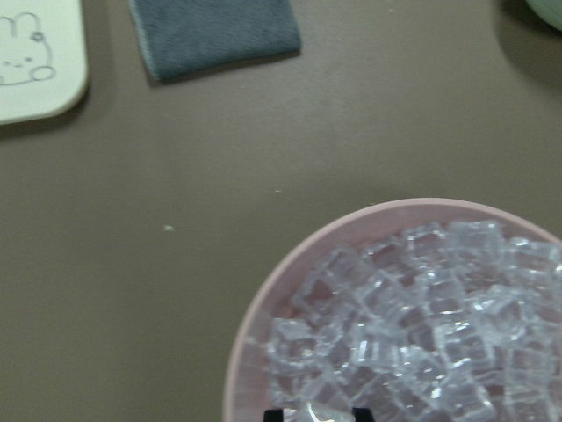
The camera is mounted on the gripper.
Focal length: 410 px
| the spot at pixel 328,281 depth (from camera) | 0.233 m. |
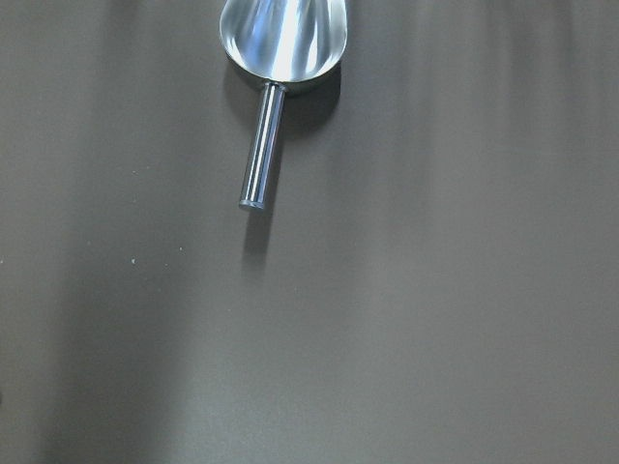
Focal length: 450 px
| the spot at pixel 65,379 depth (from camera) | 0.333 m. |
